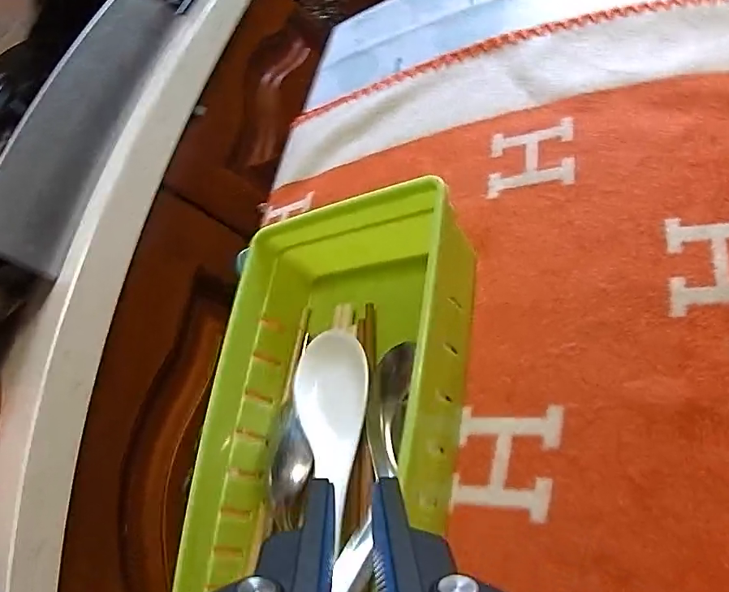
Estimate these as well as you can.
Prompt: In this picture, how far from the camera is the point at (323, 423), in meters? Roughly is fine.
Response: 0.22 meters

Prompt: The point at (634, 387) to the point at (108, 244), how far, in meters? Roughly is fine.
Response: 0.34 meters

Prompt: What's the distance from my viewpoint to the point at (535, 58), in meters? Roughly is fine.
Response: 0.26 meters

Prompt: Depth ordering question: the point at (108, 244) in front of the point at (634, 387) relative to the camera? True or false?
Response: false

Prompt: What's the camera-distance offset of the point at (80, 64) beyond the point at (682, 93), in meters? Roughly is fine.
Response: 0.18 meters

Prompt: please estimate depth for the point at (523, 556)
Use meters. Roughly is fine.
Response: 0.16 meters

